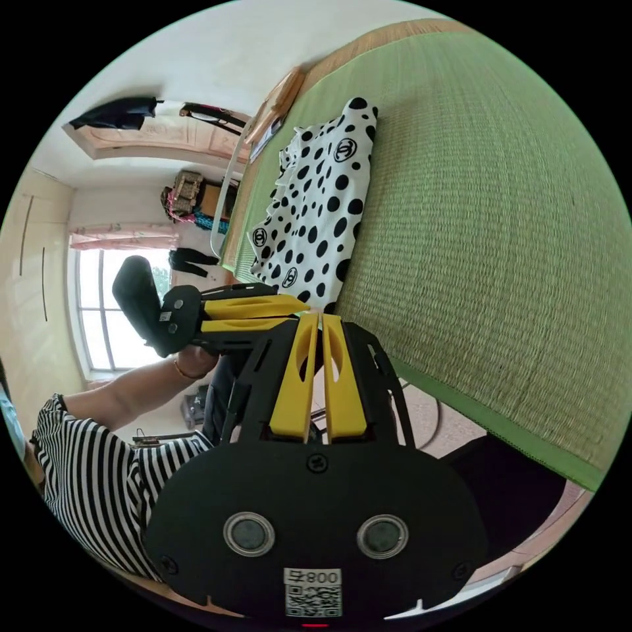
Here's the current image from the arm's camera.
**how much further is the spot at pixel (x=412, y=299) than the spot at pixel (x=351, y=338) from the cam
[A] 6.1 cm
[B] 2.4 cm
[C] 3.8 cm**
A

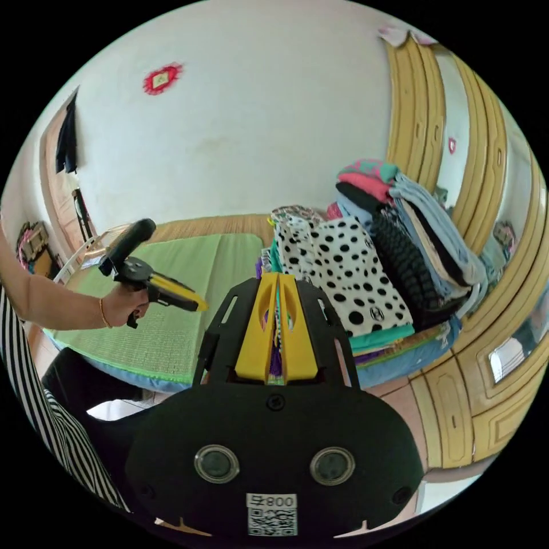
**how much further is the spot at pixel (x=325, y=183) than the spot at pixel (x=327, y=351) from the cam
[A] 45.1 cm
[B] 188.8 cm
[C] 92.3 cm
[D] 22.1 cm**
C

